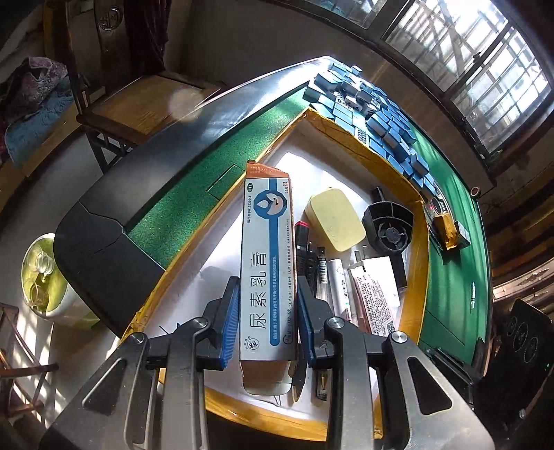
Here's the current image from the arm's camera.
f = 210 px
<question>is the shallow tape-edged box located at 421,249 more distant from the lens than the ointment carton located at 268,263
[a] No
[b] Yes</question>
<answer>[b]</answer>
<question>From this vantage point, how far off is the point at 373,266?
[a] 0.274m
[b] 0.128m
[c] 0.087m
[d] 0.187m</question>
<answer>[d]</answer>
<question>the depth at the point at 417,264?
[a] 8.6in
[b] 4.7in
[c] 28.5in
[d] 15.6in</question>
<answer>[a]</answer>
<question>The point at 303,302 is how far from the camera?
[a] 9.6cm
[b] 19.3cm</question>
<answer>[a]</answer>
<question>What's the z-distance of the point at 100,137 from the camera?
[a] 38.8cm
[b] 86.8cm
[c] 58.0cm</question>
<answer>[c]</answer>
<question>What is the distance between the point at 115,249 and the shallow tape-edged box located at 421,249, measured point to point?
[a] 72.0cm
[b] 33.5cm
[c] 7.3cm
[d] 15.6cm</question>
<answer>[b]</answer>
